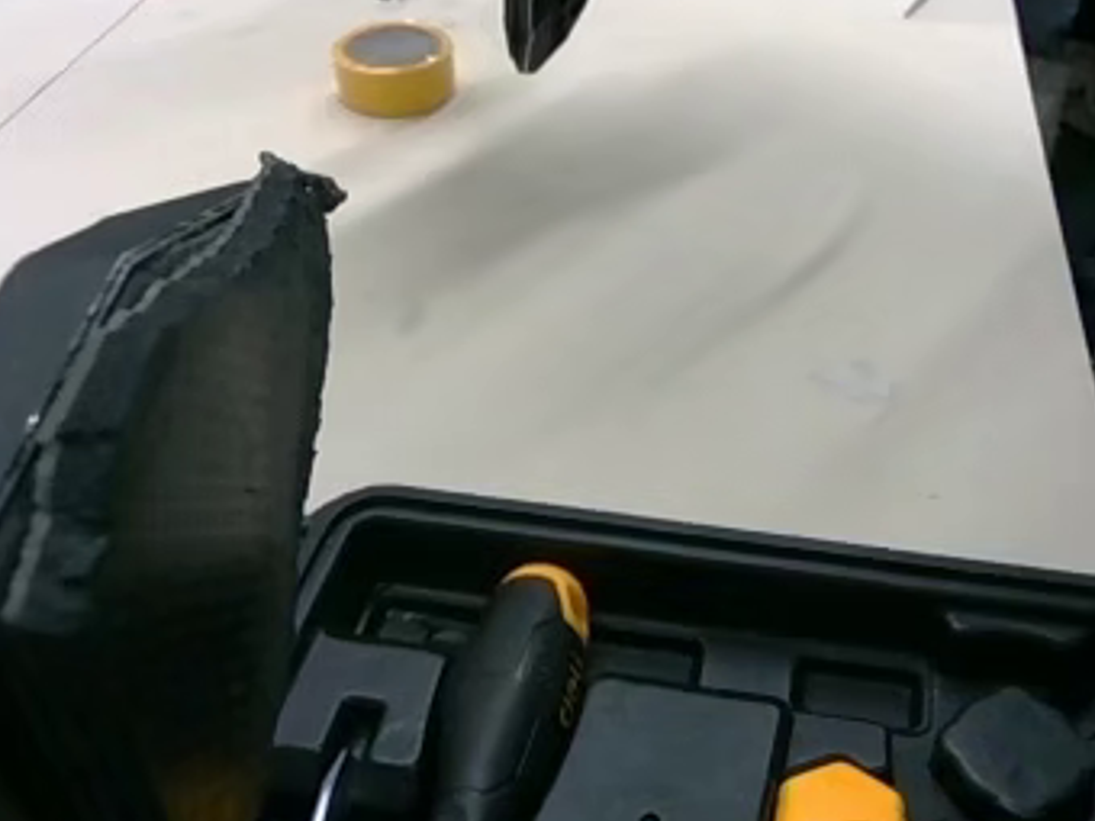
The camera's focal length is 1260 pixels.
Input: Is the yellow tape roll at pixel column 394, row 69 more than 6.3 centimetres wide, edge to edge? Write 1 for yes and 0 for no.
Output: 0
